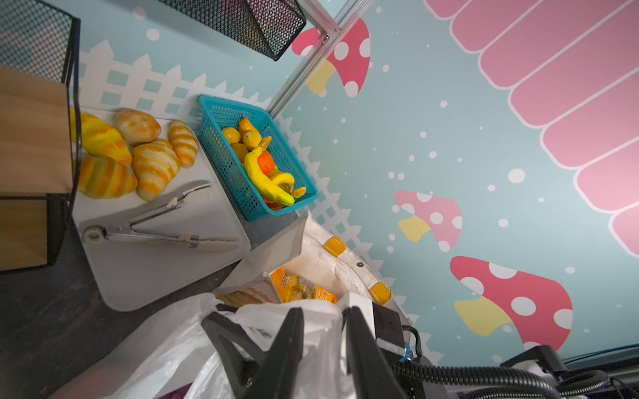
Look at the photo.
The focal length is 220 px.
> How deep is the white tray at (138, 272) relative to the fingertips, in the gripper's pointing direction? Tell me briefly.
Looks like 8.3 inches.
> Which direction and how far sideways to align the fingertips with the white tray? Tell me briefly.
11.7 inches left or so.
